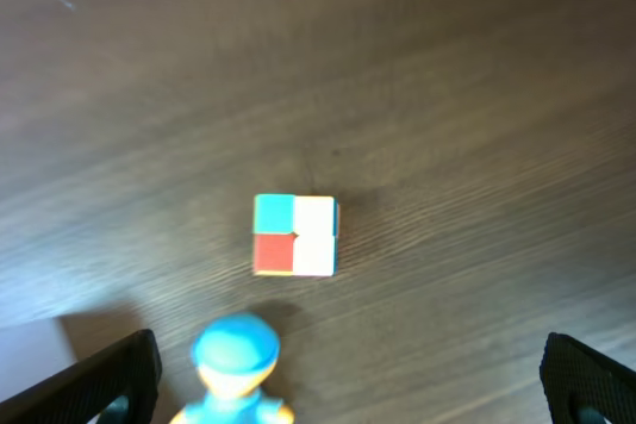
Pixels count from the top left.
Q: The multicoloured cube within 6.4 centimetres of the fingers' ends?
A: no
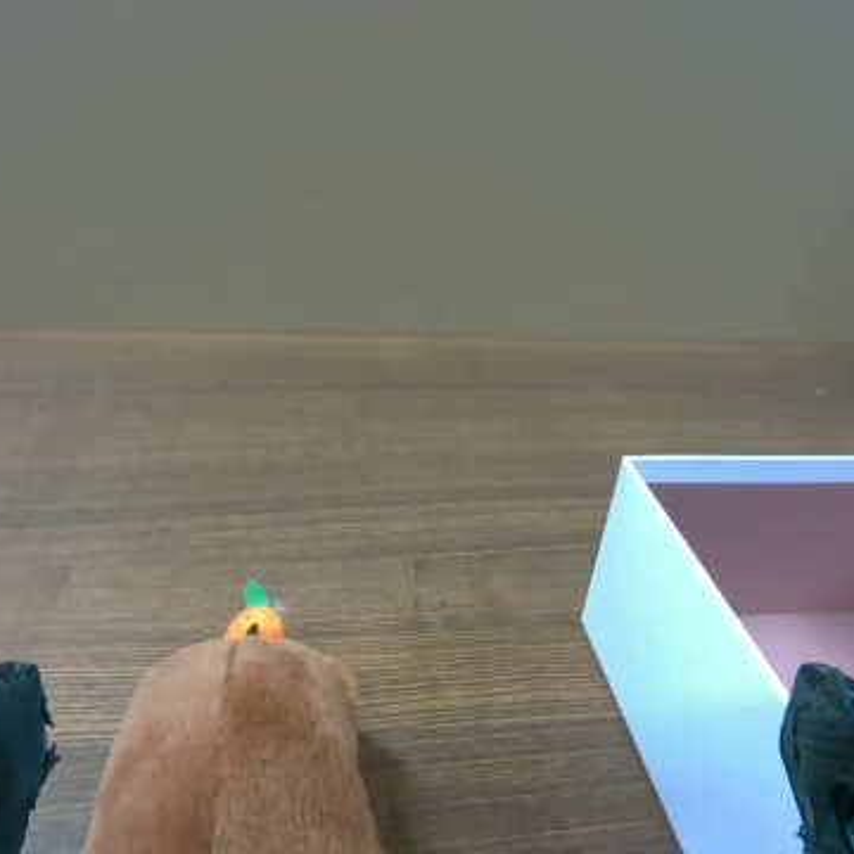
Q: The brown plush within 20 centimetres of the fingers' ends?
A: yes
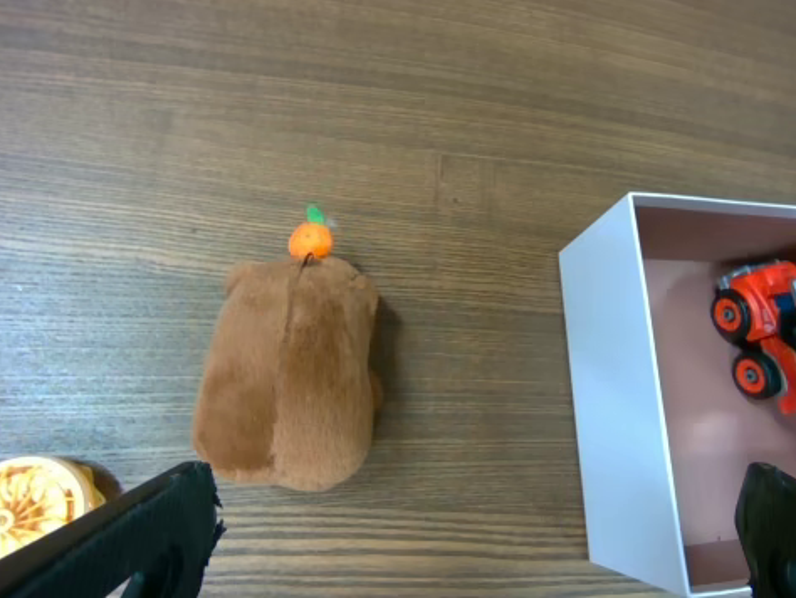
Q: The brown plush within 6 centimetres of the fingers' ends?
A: no
